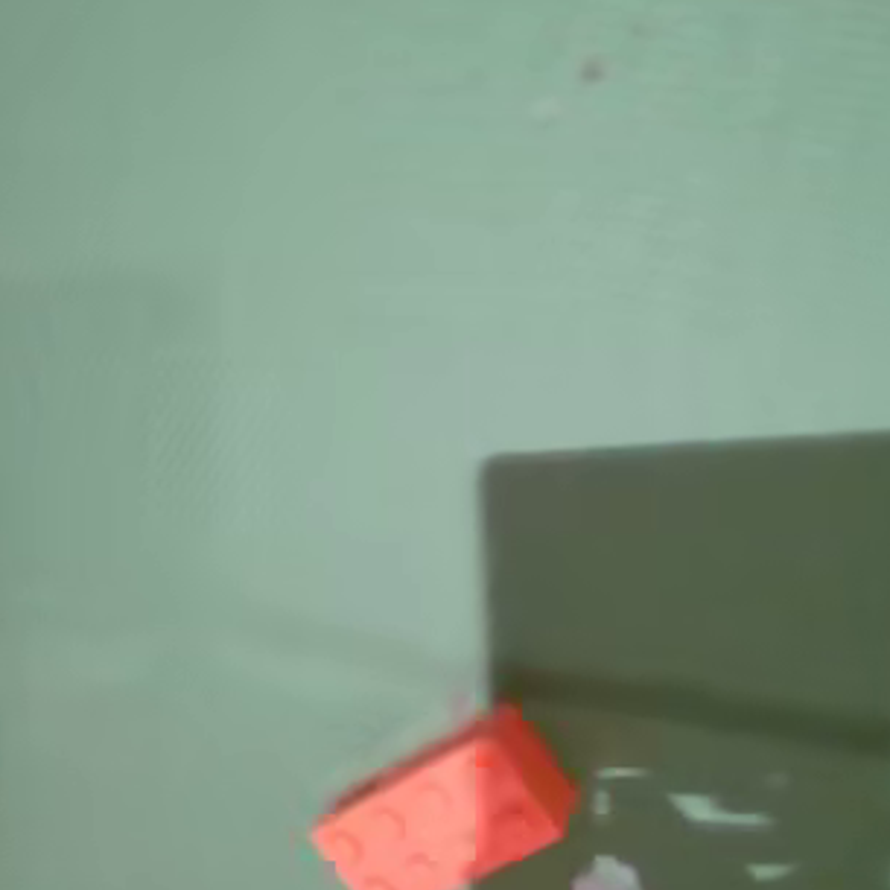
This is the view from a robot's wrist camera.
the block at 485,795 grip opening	1.9 centimeters
